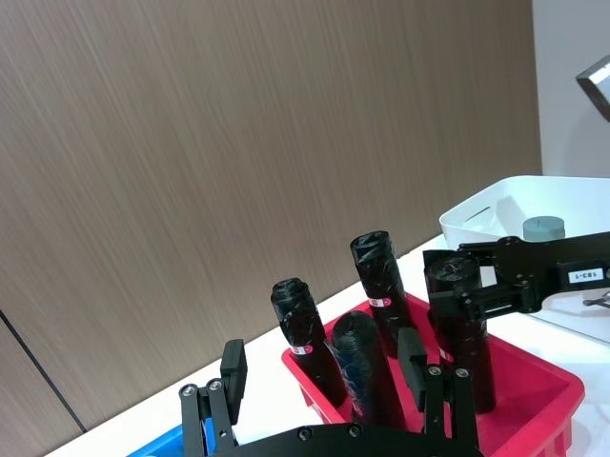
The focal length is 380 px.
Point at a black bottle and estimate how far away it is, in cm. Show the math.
Position in the image: (295, 308)
Opposite edges: (291, 350), (325, 338)
Apparent size = sqrt((325 - 291)**2 + (350 - 338)**2) = 36 px
True size ~ 3.8 cm
Distance from the camera = focal length * true size / apparent size = 380 * 3.8 / 36 = 40.1 cm
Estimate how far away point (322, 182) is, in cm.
61.5
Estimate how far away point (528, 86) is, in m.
0.792
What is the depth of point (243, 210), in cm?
56.3
